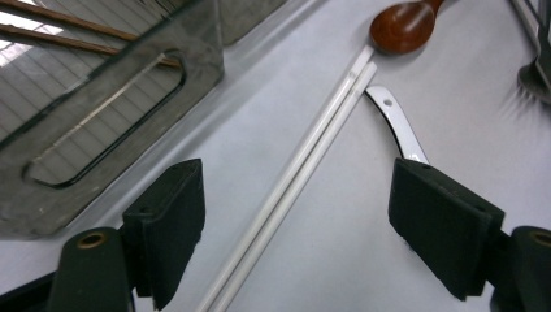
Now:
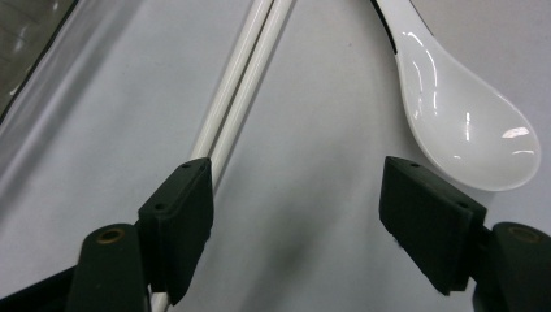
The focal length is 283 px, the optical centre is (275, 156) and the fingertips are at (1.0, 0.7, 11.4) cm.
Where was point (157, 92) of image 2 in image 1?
[243, 162]
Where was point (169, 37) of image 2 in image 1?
[259, 127]
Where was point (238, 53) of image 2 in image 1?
[306, 145]
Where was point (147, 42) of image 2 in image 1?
[243, 128]
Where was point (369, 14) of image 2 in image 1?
[389, 141]
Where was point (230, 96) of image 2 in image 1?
[294, 174]
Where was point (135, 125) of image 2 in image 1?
[223, 181]
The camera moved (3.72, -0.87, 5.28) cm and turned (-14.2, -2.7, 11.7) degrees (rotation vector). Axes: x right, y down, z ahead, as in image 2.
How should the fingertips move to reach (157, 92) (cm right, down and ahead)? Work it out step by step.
Match in image 1: (243, 162)
Lens distortion: small
Without the rotation = (243, 162) rotated by (14.2, 2.7, -11.7) degrees = (250, 97)
Shift in x = 250 - 157 = 93 px
Pixels from centre = 250 - 275 = -25 px
Depth = (focal length * move right - pixels from centre * move ahead) / shift = (283 * 3.72 - (-25) * 5.28) / 93 = (1052.76 - (-132)) / 93 = 1184.76 / 93 = 12.7 cm
Right of the camera = (x - centre x) * depth / focal length = (157 - 275) * 12.7 / 283 = -5.3 cm
Down from the camera = (y - centre y) * depth / focal length = (92 - 156) * 12.7 / 283 = -2.9 cm
From the fingertips = (right, down, depth) - fingertips = (-5.3, -2.9, 12.7) - (1.0, 0.7, 11.4) = (-6.3, -3.6, 1.3) cm
If I closed now, would that point be between the fingertips? no
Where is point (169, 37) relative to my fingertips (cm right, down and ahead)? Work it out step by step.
Match in image 1: (259, 127)
Lens distortion: small
Without the rotation = (259, 127) rotated by (14.2, 2.7, -11.7) degrees = (259, 56)
Shift in x = 259 - 169 = 90 px
Pixels from centre = 259 - 275 = -16 px
Depth = (focal length * move right - pixels from centre * move ahead) / shift = (283 * 3.72 - (-16) * 5.28) / 90 = (1052.76 - (-84.48)) / 90 = 1137.24 / 90 = 12.6 cm
Right of the camera = (x - centre x) * depth / focal length = (169 - 275) * 12.6 / 283 = -4.7 cm
Down from the camera = (y - centre y) * depth / focal length = (37 - 156) * 12.6 / 283 = -5.3 cm
From the fingertips = (right, down, depth) - fingertips = (-4.7, -5.3, 12.6) - (1.0, 0.7, 11.4) = (-5.7, -6.0, 1.2) cm
If I closed now, would that point be between the fingertips? no
